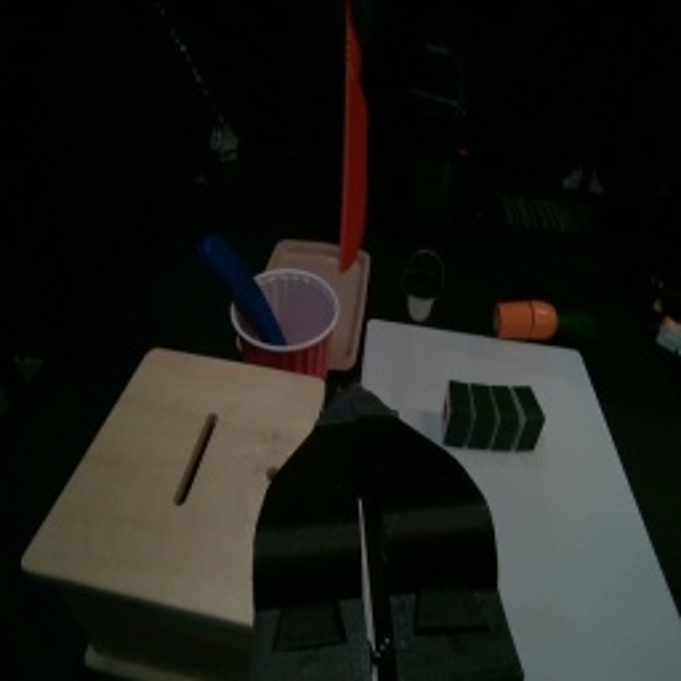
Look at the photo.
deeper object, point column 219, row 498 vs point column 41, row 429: Point column 41, row 429
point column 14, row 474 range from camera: 0.392 metres
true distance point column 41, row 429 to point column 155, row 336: 0.146 metres
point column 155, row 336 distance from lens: 0.524 metres
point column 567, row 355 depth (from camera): 0.530 metres
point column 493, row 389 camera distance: 0.427 metres
